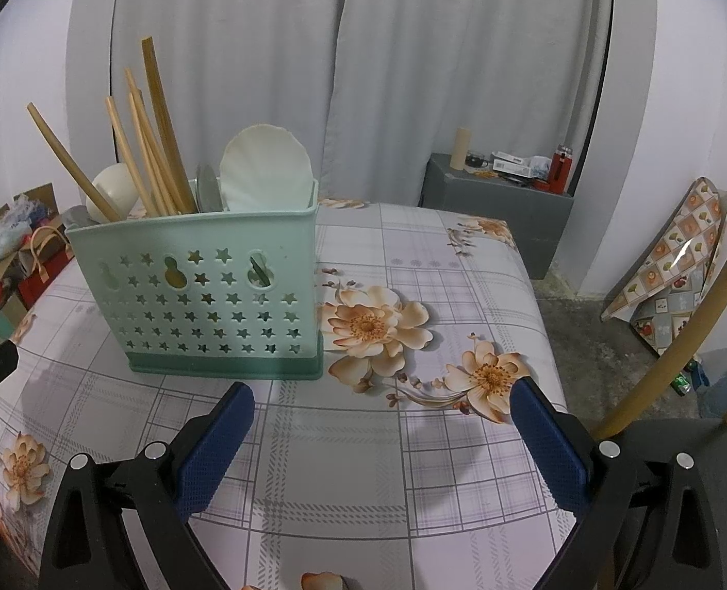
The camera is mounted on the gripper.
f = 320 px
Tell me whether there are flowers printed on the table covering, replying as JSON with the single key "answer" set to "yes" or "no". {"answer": "yes"}
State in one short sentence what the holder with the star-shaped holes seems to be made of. It seems to be made of plastic.
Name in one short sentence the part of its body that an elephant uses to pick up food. An elephant picks up food with its trunk.
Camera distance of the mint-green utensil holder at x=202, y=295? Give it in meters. 0.190m
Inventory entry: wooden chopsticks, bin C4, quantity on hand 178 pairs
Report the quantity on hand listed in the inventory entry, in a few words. 178 pairs
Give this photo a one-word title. Utensils
